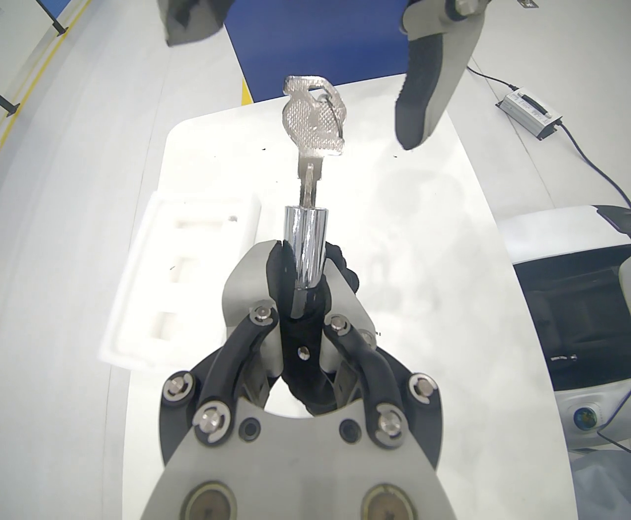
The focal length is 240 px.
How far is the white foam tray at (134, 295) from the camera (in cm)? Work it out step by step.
Real span ≈ 29.6 cm
Edges: (151, 371), (209, 192)
Apparent span = √((209 − 151)² + (371 − 192)²) = 188 px
Depth = focal length × real span / apparent span = 240 × 29.6 / 188 = 37.8 cm
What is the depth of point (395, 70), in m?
0.527
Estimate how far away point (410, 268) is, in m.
0.354
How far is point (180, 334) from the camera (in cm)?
34.1
